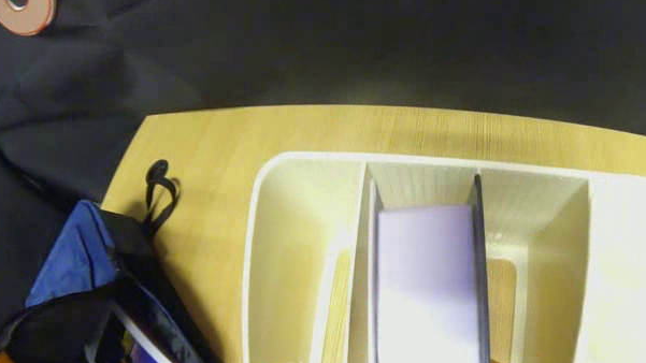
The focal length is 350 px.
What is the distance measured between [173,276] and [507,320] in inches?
18.79

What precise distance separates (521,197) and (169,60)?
463 mm

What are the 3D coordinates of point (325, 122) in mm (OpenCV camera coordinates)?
(1, -102, 531)

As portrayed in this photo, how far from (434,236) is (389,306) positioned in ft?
0.111

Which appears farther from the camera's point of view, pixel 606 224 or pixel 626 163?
pixel 626 163

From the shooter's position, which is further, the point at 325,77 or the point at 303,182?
the point at 325,77

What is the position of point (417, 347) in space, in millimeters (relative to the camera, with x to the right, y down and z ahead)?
(30, 65, 104)

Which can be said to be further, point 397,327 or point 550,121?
point 550,121

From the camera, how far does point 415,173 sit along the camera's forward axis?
0.251 metres

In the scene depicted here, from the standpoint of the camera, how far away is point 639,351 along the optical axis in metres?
0.146

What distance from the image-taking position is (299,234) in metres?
0.349

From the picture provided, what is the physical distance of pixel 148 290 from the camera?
1.348ft

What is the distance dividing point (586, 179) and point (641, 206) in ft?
0.183

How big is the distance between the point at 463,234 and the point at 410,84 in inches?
13.53

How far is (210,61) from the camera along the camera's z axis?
1.373ft

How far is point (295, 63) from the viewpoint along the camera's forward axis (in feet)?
1.331

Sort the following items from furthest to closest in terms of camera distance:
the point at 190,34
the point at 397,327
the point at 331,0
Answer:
the point at 190,34 > the point at 331,0 > the point at 397,327

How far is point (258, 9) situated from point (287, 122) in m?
0.269

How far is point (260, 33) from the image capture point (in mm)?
344

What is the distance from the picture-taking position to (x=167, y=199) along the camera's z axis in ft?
1.864

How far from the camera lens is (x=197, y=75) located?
466mm

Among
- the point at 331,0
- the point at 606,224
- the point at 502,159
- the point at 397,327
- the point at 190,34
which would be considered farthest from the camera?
the point at 502,159

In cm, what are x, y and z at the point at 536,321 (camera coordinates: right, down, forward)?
(20.8, 15.9, 27.1)
